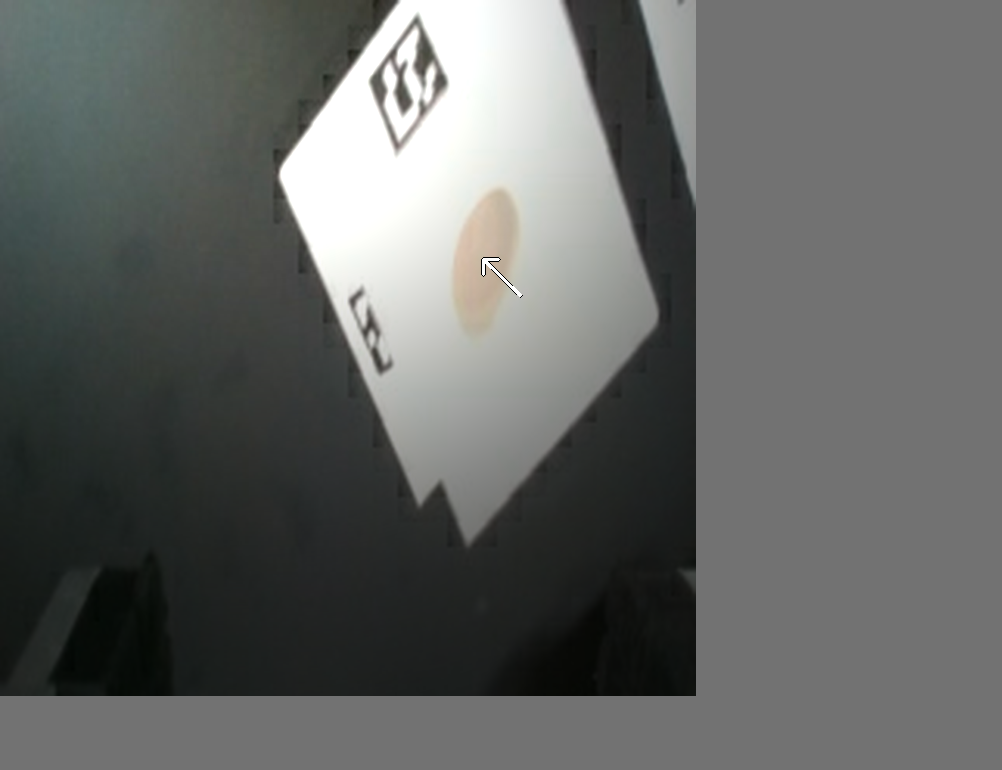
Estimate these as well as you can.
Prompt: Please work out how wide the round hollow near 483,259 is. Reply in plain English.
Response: The physical width of the round hollow near 483,259 comes out to 2.1 cm.

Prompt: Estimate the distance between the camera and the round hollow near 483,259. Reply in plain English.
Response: The round hollow near 483,259 is at a depth of 18.6 cm.

